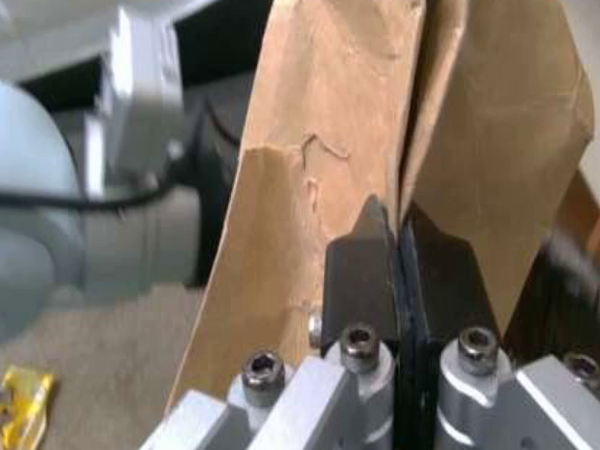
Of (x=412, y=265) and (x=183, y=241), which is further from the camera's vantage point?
(x=183, y=241)

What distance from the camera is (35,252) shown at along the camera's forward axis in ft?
1.015

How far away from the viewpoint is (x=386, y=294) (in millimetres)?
108

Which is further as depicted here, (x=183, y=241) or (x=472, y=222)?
(x=183, y=241)

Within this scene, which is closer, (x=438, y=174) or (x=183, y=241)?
(x=438, y=174)

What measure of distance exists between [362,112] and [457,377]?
3.43 inches

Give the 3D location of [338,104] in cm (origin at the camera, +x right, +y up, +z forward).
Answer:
(1.4, 3.2, 16.7)

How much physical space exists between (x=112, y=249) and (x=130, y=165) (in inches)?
2.03

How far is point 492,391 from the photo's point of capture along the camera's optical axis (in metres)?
0.086

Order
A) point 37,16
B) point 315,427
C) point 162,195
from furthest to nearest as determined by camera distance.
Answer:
1. point 37,16
2. point 162,195
3. point 315,427

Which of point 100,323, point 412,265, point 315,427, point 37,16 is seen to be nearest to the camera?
point 315,427

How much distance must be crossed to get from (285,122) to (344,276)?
0.082 m

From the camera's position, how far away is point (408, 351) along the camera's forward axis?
0.099 m

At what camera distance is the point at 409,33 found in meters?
0.138

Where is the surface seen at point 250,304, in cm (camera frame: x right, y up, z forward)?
(-1.9, -2.3, 18.9)

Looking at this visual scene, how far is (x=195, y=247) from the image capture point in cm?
34.5

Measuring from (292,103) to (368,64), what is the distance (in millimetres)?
35

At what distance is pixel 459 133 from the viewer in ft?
0.452

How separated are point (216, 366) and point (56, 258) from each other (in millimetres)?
177

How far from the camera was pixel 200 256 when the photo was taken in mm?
350

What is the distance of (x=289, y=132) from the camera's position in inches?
7.16

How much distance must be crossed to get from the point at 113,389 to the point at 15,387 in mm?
142

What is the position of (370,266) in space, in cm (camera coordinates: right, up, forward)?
(1.7, -0.8, 11.5)
